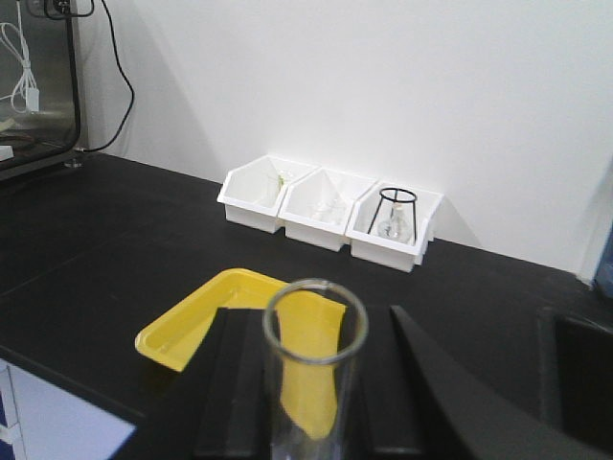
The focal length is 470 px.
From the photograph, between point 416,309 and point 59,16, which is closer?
point 416,309

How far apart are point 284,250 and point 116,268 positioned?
33.2cm

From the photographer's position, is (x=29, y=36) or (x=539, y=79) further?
(x=29, y=36)

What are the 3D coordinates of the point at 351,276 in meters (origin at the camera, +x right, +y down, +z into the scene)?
(0.089, 0.122, 0.932)

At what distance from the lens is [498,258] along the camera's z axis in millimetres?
1069

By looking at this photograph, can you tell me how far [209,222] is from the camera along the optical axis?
1.10 m

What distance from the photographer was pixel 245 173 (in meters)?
1.15

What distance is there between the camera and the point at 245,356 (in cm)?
9.9

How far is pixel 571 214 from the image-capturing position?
100.6 cm

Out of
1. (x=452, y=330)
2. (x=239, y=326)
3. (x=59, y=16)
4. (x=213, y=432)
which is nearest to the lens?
(x=213, y=432)

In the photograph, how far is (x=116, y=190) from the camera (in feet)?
4.06

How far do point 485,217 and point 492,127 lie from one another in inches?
7.95

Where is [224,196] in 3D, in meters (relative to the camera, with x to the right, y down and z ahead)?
(-0.185, -0.040, 1.084)

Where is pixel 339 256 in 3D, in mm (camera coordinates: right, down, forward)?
(72, 89, 1008)

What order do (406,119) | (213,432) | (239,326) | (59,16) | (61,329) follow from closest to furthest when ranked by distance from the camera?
1. (213,432)
2. (239,326)
3. (61,329)
4. (406,119)
5. (59,16)

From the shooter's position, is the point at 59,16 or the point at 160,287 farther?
the point at 59,16

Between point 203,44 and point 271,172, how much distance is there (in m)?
0.37

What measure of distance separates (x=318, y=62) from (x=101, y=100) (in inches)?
28.02

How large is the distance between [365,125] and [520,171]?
0.35 meters

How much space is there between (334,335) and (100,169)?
1.41 meters

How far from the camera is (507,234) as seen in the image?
3.523 ft

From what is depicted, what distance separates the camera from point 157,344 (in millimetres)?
682

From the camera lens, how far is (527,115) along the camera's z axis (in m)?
0.98
